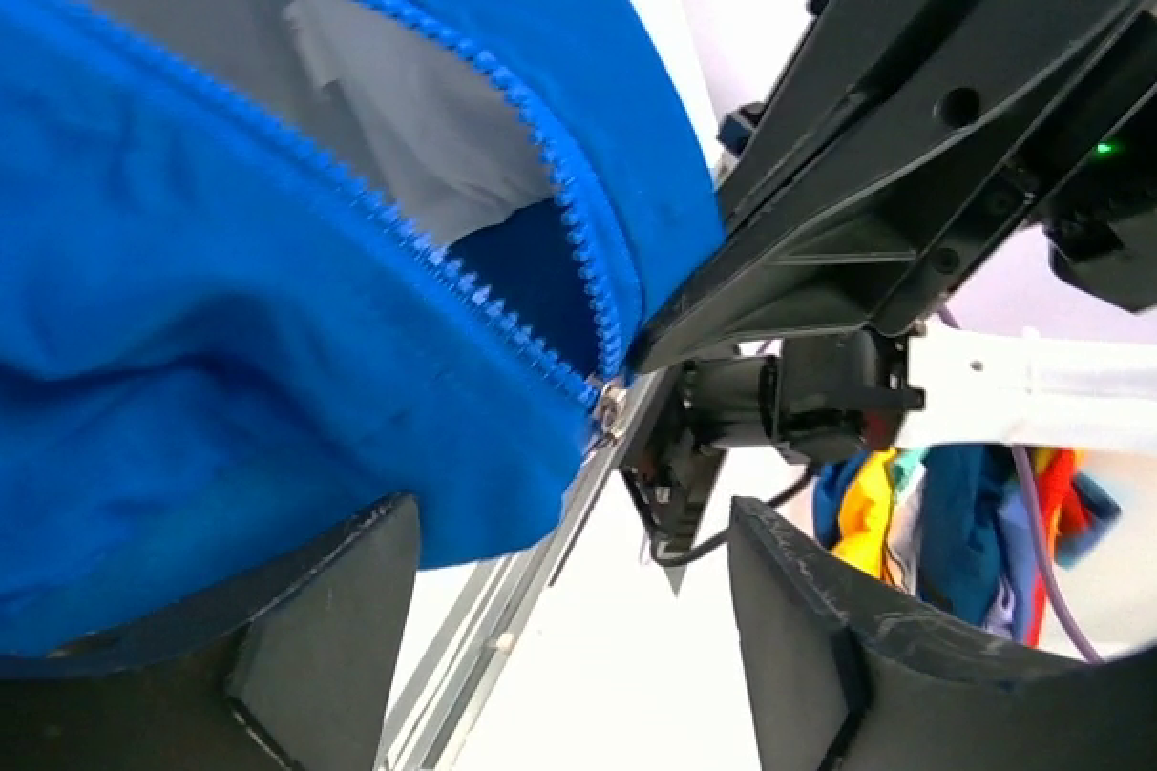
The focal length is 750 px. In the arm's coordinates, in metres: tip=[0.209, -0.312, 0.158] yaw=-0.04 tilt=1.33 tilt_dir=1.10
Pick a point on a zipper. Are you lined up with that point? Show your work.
Zipper: at (569, 172)
Spot straight below the gripper: (547, 512)
Offset right in the image ≈ -0.028 m, after correcting for the viewing angle (in raw pixels, the point is right of the landing spot)
Offset up in the image ≈ 0.054 m
Image right, in the arm's axes = (cos(yaw), sin(yaw)) = (cos(-0.04), sin(-0.04)) = (0.999, -0.040)
Image up, in the arm's axes = (-sin(yaw), cos(yaw)) = (0.040, 0.999)
Move = offset right × image right + offset up × image up = -0.028 × (0.999, -0.040) + 0.054 × (0.040, 0.999) = (-0.026, 0.055) m
Goal = tip + move = (0.209, -0.312) + (-0.026, 0.055) = (0.183, -0.257) m
Distance to move = √((-0.026)² + 0.055²) = 0.061 m
Lined up (within 0.02 m)? 0.061 ≥ 0.02, so no
